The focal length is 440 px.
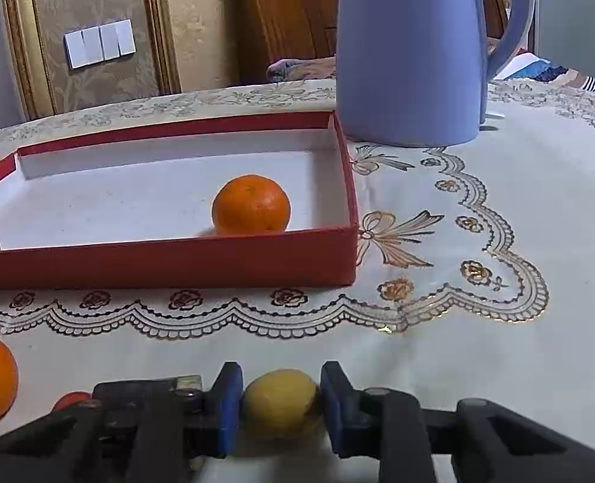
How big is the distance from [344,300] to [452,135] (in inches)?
9.92

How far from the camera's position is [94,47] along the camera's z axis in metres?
0.923

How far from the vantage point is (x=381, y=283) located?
0.223 meters

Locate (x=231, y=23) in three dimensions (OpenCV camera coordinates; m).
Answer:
(-0.189, -0.654, 1.210)

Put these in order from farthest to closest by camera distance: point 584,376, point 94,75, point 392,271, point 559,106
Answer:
point 94,75 > point 559,106 > point 392,271 > point 584,376

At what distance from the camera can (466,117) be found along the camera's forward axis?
15.44 inches

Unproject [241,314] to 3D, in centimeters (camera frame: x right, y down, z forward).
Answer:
(-2.7, 3.5, 21.0)

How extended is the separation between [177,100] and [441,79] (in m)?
0.404

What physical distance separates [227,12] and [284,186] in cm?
109.2

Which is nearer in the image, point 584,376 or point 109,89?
point 584,376

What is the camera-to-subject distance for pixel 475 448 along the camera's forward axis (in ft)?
0.233

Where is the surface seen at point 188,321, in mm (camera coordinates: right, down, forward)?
(-52, 38, 208)

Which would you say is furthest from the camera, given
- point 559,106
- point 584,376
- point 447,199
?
point 559,106

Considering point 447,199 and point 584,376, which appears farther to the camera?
point 447,199

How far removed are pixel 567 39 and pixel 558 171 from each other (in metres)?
3.397

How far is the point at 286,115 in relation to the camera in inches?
14.41

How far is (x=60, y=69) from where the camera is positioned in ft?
2.920

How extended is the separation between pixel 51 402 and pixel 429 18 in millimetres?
390

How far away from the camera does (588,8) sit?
2475 mm

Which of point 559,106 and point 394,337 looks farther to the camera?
point 559,106

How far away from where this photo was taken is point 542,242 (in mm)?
246

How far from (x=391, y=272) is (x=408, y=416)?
0.490 feet

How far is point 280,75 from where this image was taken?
3.800 feet
